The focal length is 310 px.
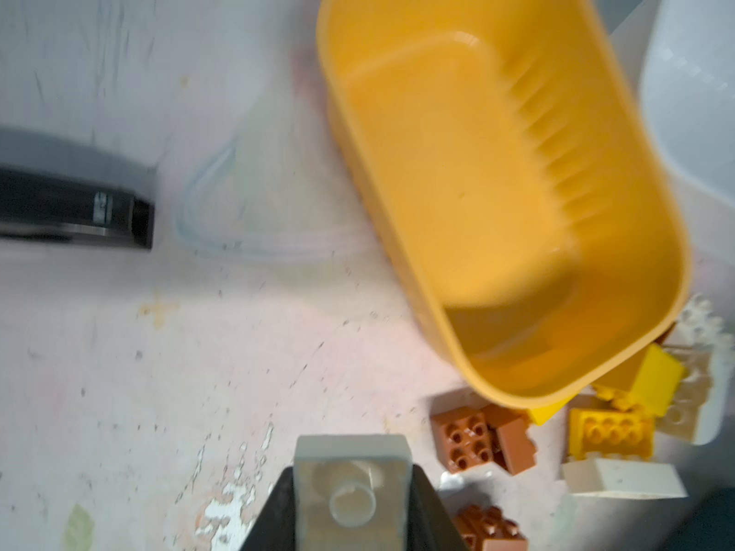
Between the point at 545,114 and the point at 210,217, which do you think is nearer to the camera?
the point at 210,217

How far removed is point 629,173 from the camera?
20.8cm

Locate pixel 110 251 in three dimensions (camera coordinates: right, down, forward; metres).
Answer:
(-0.162, -0.014, 0.187)

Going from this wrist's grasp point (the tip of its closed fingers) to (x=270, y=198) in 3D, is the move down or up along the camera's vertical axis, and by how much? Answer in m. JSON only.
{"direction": "up", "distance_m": 0.105}

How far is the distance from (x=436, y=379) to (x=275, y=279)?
132 millimetres

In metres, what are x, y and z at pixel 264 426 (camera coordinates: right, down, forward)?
(-0.068, 0.093, 0.195)

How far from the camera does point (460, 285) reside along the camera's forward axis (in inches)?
9.13

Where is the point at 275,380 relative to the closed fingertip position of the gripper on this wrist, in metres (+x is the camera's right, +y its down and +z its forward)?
(-0.056, 0.009, 0.110)

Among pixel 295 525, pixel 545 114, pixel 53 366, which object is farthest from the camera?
pixel 545 114

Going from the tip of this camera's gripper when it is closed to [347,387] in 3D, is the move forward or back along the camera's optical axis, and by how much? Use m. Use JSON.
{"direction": "forward", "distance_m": 0.119}

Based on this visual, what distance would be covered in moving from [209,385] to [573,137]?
29.1cm

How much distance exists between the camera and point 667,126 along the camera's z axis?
0.290m

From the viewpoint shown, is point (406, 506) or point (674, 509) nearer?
point (406, 506)

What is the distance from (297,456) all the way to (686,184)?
26.7 cm

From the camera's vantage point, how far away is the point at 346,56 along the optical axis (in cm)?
21.1

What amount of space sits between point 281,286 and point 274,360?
0.046 metres

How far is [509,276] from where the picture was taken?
24.2cm

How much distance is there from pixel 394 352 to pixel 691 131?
0.320 m

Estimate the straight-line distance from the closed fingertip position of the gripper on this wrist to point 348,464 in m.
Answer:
0.023

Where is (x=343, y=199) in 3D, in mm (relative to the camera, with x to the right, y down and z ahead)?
(-18, -49, 222)

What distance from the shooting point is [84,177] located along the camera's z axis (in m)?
0.189

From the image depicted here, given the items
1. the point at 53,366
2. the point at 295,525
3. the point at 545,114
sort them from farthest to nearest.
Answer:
the point at 545,114 > the point at 53,366 > the point at 295,525

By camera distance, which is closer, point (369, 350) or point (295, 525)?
point (295, 525)

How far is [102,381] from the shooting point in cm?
17.8

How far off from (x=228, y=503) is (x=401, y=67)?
0.306 metres

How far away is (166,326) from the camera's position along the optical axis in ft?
0.622

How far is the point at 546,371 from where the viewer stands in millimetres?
193
